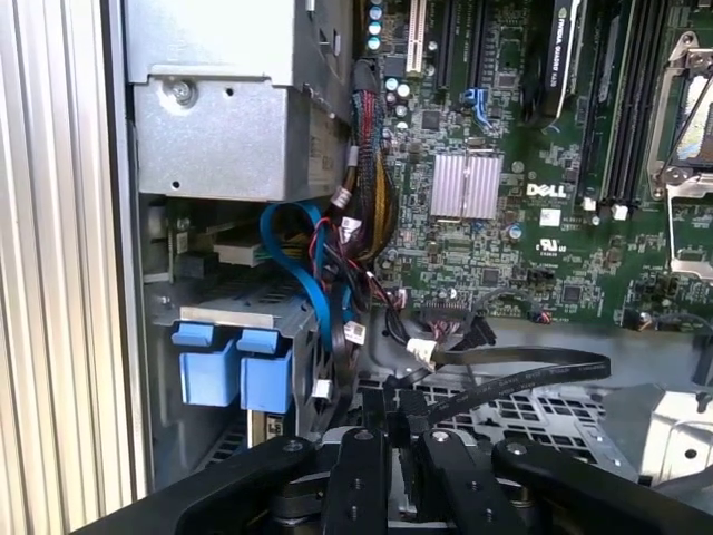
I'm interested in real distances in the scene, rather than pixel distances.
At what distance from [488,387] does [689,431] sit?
0.464 feet

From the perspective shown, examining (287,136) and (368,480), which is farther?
(287,136)

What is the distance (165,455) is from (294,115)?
0.602 ft

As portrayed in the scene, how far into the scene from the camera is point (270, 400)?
203 millimetres

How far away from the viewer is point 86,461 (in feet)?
0.68

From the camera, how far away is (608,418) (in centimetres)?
28.4

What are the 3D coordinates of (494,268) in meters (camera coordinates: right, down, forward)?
(0.097, -0.003, 0.312)

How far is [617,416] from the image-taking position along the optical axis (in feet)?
0.90

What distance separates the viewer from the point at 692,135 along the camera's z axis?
27.7 cm

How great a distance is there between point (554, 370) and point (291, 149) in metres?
0.14

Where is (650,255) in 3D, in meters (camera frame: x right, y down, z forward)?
(0.201, -0.011, 0.299)

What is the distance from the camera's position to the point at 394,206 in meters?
0.24

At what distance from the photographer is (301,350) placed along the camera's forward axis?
0.21 meters

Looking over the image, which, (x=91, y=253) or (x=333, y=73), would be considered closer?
(x=91, y=253)

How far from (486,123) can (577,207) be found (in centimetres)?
8.5

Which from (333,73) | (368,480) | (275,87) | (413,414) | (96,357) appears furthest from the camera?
(333,73)

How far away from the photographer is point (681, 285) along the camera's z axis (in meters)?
0.30

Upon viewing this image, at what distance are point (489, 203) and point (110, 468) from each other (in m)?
0.26

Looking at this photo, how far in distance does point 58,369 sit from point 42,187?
8.1cm

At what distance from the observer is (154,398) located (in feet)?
0.70

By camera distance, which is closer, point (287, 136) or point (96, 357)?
point (287, 136)

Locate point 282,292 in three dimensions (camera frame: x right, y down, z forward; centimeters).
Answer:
(-4.1, 1.1, 24.1)

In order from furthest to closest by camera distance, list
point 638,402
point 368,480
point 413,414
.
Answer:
1. point 638,402
2. point 413,414
3. point 368,480
